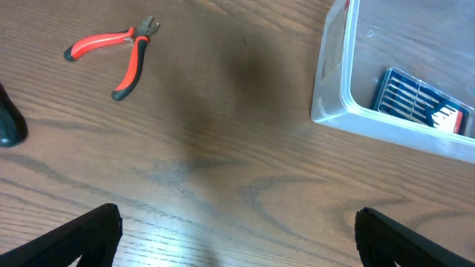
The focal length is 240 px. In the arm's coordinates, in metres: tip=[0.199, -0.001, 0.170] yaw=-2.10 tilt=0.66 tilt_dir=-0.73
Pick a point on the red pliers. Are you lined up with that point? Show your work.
Red pliers: at (139, 33)
Going straight down, the gripper lands at: (213, 193)
Error right in the image ~ -0.096 m
Error up in the image ~ 0.186 m
Image right, in the arm's axes = (cos(yaw), sin(yaw)) = (cos(-2.10), sin(-2.10)) = (-0.505, -0.863)
Image up, in the arm's axes = (-sin(yaw), cos(yaw)) = (0.863, -0.505)
Move = error right * image right + error up * image up = -0.096 * (-0.505, -0.863) + 0.186 * (0.863, -0.505) = (0.209, -0.011) m
New position = tip + move = (0.199, -0.001) + (0.209, -0.011) = (0.408, -0.012) m
Distance to move = sqrt(0.209**2 + (-0.011)**2) = 0.209 m
Lined up (within 0.02 m)? 0.209 >= 0.02, so no
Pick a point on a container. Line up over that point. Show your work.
Container: at (411, 36)
Going straight down, the gripper lands at: (213, 193)
Error right in the image ~ 0.278 m
Error up in the image ~ 0.222 m
Image right, in the arm's axes = (cos(yaw), sin(yaw)) = (cos(-2.10), sin(-2.10)) = (-0.505, -0.863)
Image up, in the arm's axes = (-sin(yaw), cos(yaw)) = (0.863, -0.505)
Move = error right * image right + error up * image up = 0.278 * (-0.505, -0.863) + 0.222 * (0.863, -0.505) = (0.051, -0.352) m
New position = tip + move = (0.199, -0.001) + (0.051, -0.352) = (0.250, -0.353) m
Distance to move = sqrt(0.051**2 + (-0.352)**2) = 0.356 m
Lined up already (within 0.02 m)? 0.356 >= 0.02, so no
